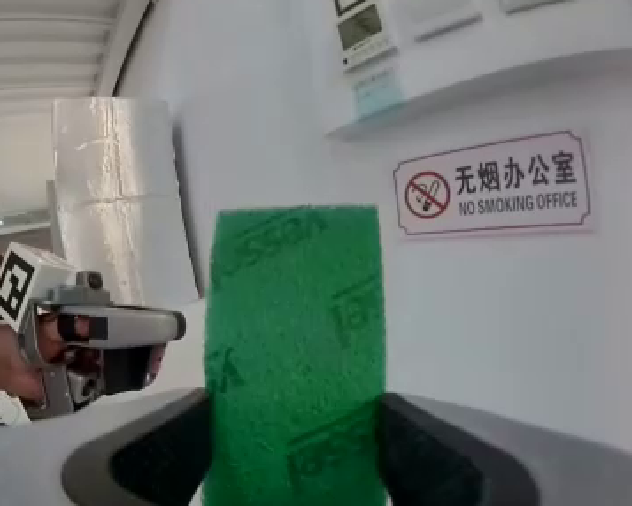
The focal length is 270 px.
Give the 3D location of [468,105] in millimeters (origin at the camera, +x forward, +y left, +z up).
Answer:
(306, -203, 195)

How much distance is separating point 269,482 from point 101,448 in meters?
0.069

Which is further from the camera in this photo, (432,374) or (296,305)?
(432,374)

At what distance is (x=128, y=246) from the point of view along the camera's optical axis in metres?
0.676

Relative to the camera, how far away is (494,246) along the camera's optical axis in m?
0.315

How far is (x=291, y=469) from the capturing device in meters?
0.081

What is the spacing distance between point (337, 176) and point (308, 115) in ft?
0.441

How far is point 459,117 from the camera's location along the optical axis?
0.317 meters

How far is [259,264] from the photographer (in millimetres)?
99

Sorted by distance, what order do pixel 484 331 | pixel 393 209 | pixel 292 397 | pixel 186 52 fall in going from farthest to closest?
1. pixel 186 52
2. pixel 393 209
3. pixel 484 331
4. pixel 292 397

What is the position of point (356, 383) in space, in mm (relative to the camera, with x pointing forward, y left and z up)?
(89, -15, -46)

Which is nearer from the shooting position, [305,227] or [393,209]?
[305,227]

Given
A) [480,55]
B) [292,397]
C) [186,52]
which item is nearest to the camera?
[292,397]

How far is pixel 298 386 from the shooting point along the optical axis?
91 millimetres

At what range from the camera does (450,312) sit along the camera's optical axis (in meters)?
0.363

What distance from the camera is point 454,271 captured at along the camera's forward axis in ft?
1.166

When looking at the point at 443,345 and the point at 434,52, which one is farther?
the point at 443,345

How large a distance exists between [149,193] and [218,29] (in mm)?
539

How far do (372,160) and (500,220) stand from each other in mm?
209

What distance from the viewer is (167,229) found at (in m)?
0.770

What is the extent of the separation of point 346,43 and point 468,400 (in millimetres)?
568

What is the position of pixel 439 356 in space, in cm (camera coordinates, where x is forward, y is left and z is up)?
(37.8, -19.1, -15.7)

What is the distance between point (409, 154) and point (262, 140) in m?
0.338
